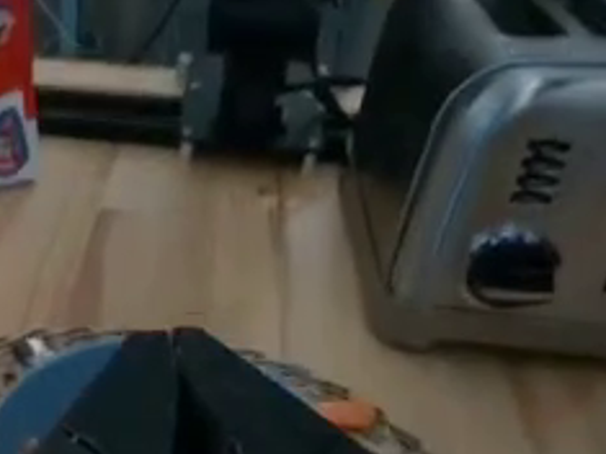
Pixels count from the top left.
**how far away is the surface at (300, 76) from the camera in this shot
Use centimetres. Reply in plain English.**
The distance between the lens and the surface at (300, 76) is 74.5 centimetres.

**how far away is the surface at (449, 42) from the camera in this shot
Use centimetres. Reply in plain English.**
The distance between the lens and the surface at (449, 42) is 53.9 centimetres.

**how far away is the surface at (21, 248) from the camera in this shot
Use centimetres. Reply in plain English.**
The distance between the lens and the surface at (21, 248) is 57.5 centimetres.

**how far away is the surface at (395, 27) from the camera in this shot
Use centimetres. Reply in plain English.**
The distance between the lens and the surface at (395, 27) is 63.8 centimetres.

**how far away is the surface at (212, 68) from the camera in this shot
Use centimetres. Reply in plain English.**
The distance between the lens and the surface at (212, 68) is 79.6 centimetres.

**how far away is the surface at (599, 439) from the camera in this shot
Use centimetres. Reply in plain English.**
The distance between the lens and the surface at (599, 439) is 51.5 centimetres.

